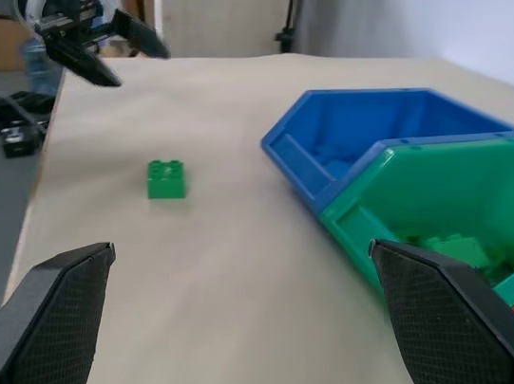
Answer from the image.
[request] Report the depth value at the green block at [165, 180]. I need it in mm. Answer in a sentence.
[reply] Relative to the camera, the green block at [165, 180] sits at a depth of 301 millimetres.
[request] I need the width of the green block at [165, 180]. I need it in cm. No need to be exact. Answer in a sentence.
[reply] The physical width of the green block at [165, 180] comes out to 3 centimetres.
